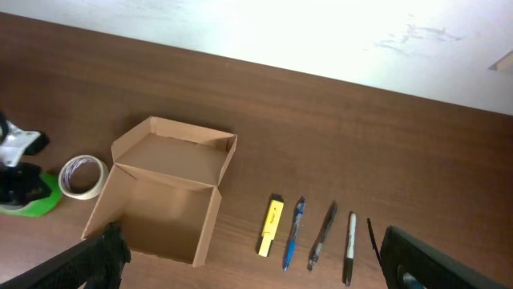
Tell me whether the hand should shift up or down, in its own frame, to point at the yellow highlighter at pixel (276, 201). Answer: down
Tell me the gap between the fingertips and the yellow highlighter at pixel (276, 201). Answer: 17.6 inches
